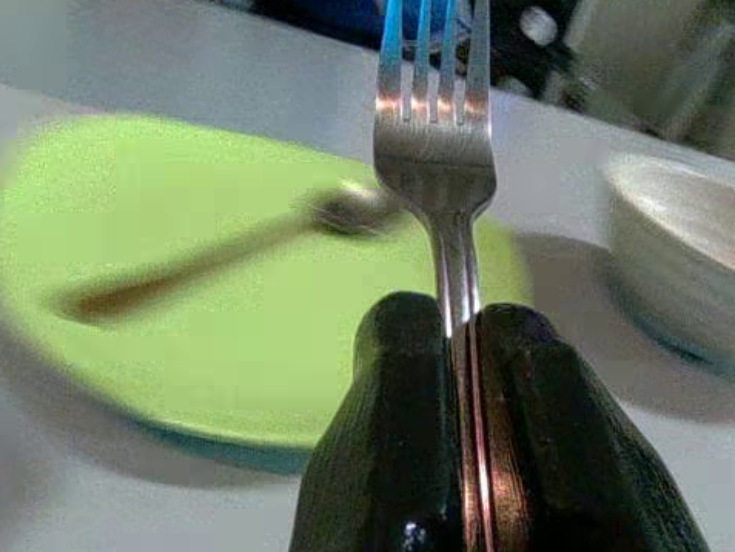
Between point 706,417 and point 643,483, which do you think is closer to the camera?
point 643,483

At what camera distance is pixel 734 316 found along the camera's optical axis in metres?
0.259

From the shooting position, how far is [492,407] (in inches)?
3.04

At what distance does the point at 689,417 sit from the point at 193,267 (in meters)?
0.218

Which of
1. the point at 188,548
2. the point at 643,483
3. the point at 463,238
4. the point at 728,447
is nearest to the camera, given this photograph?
the point at 643,483

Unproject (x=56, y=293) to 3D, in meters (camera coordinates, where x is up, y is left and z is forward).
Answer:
(-0.006, 0.102, 0.214)

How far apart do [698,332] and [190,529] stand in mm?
234

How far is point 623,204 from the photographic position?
29.7cm

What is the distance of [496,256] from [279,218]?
4.24 inches

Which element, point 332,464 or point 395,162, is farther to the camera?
point 395,162

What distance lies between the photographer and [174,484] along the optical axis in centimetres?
17.2

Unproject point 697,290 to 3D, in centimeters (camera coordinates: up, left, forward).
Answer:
(-0.6, -14.5, 26.6)

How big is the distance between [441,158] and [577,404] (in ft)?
0.232

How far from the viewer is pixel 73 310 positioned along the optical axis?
8.26 inches

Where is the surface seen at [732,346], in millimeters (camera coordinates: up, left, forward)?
(-32, -166, 273)

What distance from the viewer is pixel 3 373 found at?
19.1cm

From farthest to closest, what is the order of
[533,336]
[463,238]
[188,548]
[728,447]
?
[728,447] → [188,548] → [463,238] → [533,336]

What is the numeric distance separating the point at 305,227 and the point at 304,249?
20 millimetres

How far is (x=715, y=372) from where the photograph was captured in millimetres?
298

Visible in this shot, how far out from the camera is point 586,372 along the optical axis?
0.076 metres

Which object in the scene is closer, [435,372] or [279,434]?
[435,372]

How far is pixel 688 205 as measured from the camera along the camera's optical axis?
0.363 m
